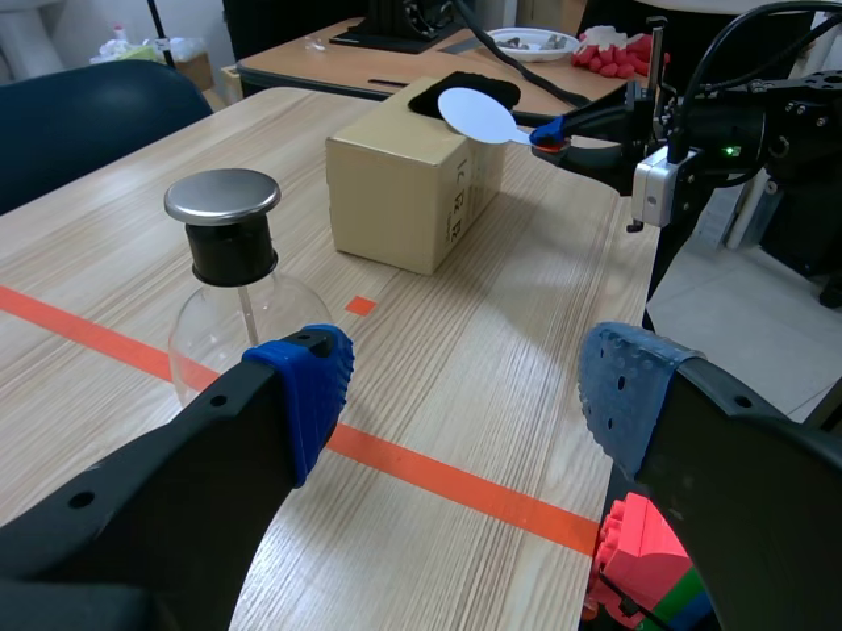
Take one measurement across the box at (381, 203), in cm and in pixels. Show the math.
True size ≈ 14.1 cm
Edge pixels: (337, 249), (452, 131)
Apparent size = √((452 − 337)² + (249 − 131)²) = 165 px
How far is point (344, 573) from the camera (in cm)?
25.6
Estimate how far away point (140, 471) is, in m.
0.072
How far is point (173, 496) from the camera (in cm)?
7.6
